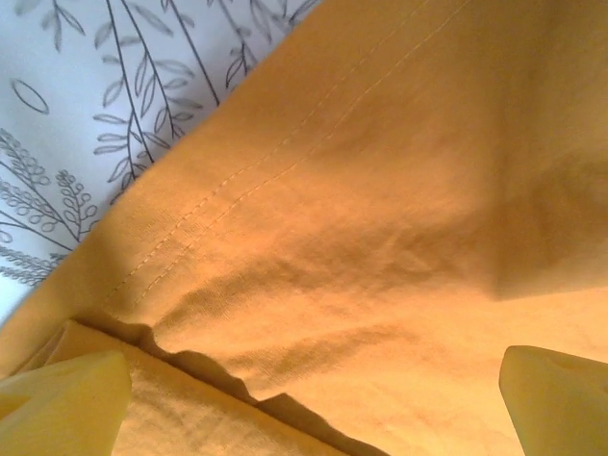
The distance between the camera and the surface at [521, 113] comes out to 3.8 inches.
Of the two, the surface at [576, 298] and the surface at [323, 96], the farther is the surface at [576, 298].
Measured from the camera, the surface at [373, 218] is 4.1 inches away.
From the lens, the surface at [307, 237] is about 4.1 inches away.
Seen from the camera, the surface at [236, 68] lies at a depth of 3.4 inches.
